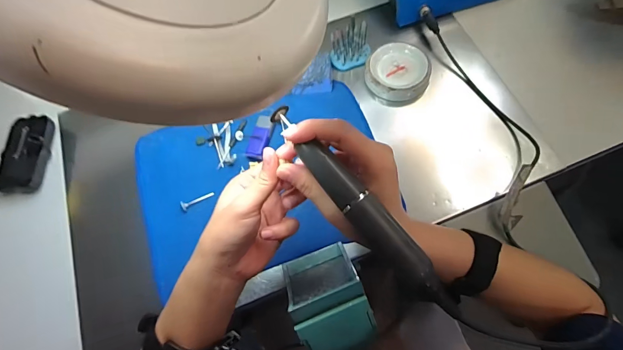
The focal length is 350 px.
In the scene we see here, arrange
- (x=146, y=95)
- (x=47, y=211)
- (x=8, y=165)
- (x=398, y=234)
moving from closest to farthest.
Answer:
(x=146, y=95)
(x=398, y=234)
(x=8, y=165)
(x=47, y=211)

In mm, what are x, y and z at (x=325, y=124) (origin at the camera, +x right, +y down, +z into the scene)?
(11, -35, 245)

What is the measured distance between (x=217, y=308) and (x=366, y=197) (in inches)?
6.31

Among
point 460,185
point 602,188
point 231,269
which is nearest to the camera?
point 231,269

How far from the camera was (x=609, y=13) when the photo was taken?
0.519m

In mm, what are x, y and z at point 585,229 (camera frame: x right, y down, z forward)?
(1036, 207, 1197)

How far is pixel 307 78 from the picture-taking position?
496mm

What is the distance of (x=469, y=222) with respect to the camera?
41.8cm

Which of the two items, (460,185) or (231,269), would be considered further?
(460,185)

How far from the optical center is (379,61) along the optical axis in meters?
0.503

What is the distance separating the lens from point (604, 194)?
42.39 inches

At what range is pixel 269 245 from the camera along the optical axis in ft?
1.019

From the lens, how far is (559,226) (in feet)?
1.348

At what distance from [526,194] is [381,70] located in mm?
268

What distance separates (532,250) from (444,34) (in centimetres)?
36.4

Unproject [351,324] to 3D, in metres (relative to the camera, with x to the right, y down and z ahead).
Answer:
(0.040, 0.148, 0.333)

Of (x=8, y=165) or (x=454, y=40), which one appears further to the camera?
(x=454, y=40)

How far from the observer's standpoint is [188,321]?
290 mm

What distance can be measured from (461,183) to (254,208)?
1.840ft

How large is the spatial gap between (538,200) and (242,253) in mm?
387

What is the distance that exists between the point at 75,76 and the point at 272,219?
193 millimetres

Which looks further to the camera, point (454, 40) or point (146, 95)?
point (454, 40)

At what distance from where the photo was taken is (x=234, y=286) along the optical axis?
0.971ft
